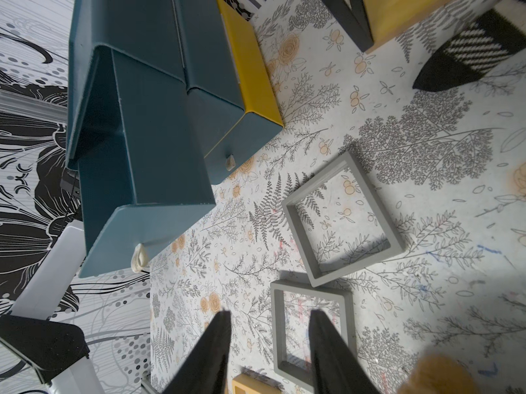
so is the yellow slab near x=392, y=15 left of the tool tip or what No
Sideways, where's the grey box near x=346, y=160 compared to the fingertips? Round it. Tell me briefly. Approximately 8cm to the right.
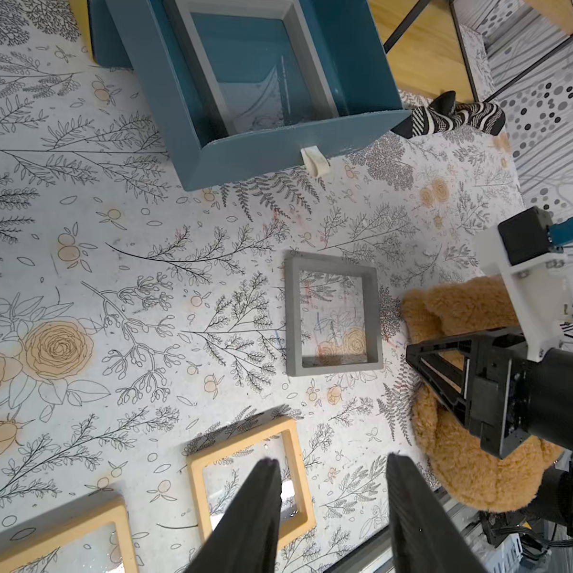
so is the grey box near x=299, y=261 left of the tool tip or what Yes
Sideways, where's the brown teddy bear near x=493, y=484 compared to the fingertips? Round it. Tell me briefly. Approximately 17cm to the right.
